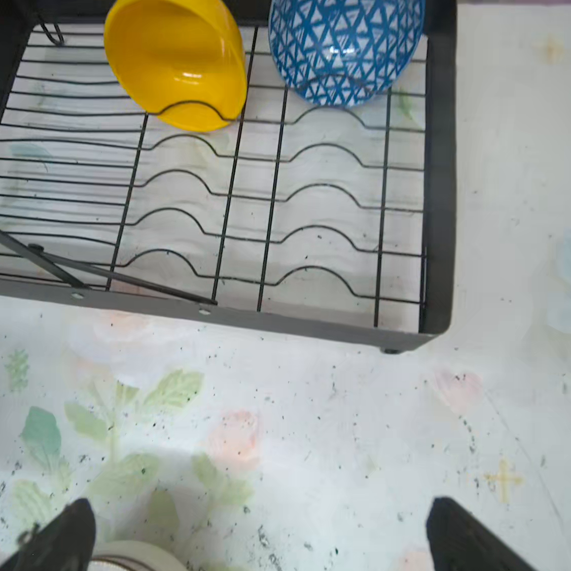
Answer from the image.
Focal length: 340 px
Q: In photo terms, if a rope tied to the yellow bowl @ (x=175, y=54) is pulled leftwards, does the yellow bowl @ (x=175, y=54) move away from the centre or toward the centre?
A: Away from the centre.
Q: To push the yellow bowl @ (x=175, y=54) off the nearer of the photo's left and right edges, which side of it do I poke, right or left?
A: Right.
